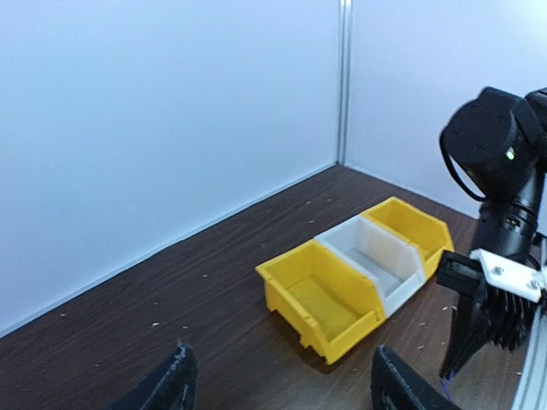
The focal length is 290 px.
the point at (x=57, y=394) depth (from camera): 11.6 inches.
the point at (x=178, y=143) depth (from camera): 22.5 inches.
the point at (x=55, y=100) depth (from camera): 14.1 inches.
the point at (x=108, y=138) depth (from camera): 18.1 inches.
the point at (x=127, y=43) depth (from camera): 16.1 inches.
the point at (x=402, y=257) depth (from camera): 19.0 inches.
